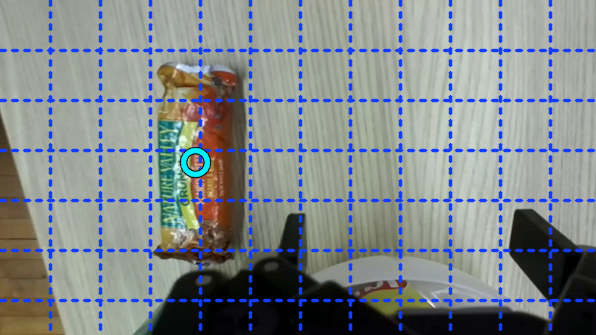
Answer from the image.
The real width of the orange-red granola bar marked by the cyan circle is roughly 0.043 m.
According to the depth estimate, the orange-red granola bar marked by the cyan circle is 0.226 m from the camera.
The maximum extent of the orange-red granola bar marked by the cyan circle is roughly 0.121 m.
